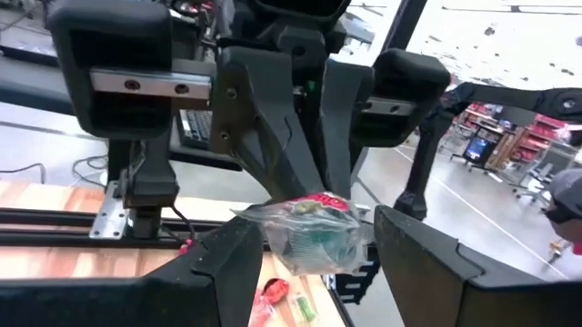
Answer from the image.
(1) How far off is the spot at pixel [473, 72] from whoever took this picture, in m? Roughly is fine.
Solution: 4.00 meters
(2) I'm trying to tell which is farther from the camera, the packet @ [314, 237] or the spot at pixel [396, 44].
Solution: the spot at pixel [396, 44]
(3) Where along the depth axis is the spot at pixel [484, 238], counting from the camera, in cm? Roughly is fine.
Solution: 295 centimeters
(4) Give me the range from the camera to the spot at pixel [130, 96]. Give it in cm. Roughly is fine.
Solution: 14 centimeters
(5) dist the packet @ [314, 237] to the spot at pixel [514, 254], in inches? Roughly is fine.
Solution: 142 inches
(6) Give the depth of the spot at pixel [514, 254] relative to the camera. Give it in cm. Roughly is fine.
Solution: 285 centimeters
